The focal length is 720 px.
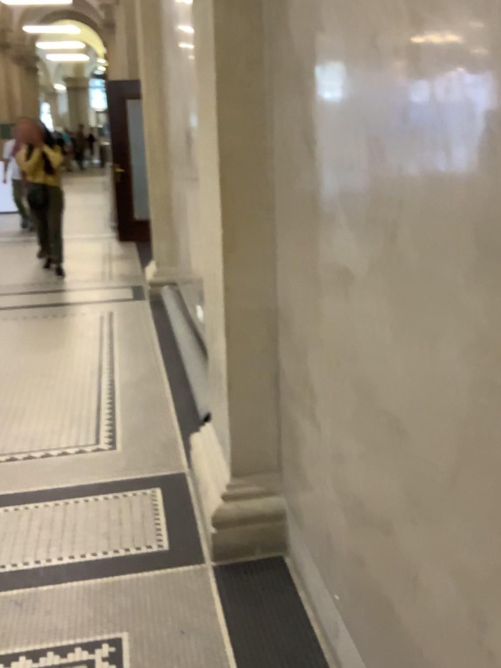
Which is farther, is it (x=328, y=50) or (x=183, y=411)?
(x=183, y=411)

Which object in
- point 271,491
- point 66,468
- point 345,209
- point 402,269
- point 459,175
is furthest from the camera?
point 66,468

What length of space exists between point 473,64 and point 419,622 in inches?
40.8

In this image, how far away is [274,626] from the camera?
228cm

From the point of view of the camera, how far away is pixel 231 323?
8.20 ft

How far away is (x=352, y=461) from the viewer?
177 cm

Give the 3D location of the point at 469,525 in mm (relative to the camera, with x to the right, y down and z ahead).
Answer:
(354, 308, 1182)

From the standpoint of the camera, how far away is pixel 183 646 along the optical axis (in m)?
2.21

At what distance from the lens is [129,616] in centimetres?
235

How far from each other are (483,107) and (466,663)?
912mm

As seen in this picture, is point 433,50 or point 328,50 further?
point 328,50

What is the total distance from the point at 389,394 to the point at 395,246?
0.31 m

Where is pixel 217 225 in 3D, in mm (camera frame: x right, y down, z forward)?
(-110, -361, 2400)

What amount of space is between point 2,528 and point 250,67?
199cm

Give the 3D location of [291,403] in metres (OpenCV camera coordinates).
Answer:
(0.13, 0.22, 2.34)

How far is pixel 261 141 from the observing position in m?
2.38

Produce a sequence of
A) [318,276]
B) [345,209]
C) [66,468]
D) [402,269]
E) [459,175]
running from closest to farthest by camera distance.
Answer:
[459,175], [402,269], [345,209], [318,276], [66,468]

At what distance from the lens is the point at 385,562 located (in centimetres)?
161

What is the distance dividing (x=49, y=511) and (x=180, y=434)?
0.89 metres

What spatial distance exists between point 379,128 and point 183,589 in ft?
5.63

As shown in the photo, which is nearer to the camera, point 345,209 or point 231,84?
point 345,209

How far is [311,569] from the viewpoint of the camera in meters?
2.26

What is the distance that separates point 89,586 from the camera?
8.27 ft
